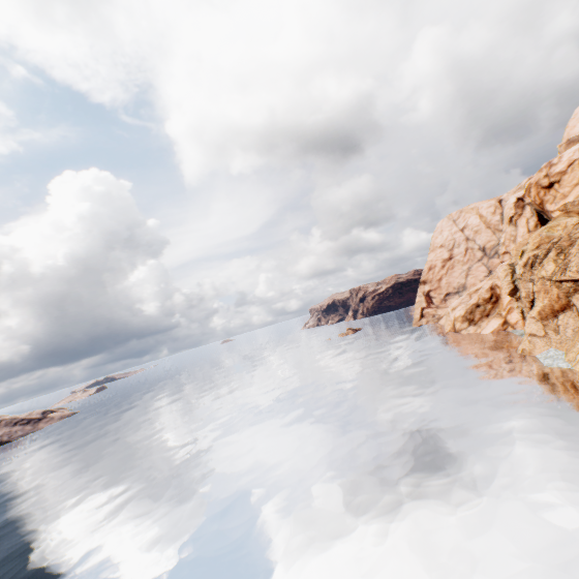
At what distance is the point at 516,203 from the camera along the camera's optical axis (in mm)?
65999

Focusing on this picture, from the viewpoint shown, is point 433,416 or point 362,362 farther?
point 362,362

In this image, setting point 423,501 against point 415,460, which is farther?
point 415,460

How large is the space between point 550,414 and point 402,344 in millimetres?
43892

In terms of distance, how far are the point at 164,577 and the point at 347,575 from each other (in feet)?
40.1

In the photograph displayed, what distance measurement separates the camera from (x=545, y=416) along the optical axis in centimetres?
2634

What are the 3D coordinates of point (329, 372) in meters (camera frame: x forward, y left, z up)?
(64.99, -7.86, -16.25)

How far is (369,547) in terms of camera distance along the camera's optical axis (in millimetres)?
18871

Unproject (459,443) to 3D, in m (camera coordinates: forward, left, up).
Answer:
(26.44, -13.56, -12.21)

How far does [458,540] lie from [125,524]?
90.4ft

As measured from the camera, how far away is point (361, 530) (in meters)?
20.3

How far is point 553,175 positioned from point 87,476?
86171 millimetres

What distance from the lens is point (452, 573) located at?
15.8 m

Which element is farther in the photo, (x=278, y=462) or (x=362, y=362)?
(x=362, y=362)

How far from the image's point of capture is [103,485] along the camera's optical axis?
41622 mm

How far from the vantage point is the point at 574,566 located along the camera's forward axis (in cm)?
1432

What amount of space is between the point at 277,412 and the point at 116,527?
23902 millimetres

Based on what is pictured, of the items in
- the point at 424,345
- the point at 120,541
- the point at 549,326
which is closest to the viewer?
the point at 120,541

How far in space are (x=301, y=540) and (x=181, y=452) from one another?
2887 cm

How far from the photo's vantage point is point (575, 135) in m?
68.3

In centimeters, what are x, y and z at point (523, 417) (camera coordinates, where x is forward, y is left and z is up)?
(2718, -1933, -1052)

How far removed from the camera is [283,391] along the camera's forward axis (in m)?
61.3

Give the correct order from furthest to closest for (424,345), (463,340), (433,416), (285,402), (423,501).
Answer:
1. (424,345)
2. (463,340)
3. (285,402)
4. (433,416)
5. (423,501)
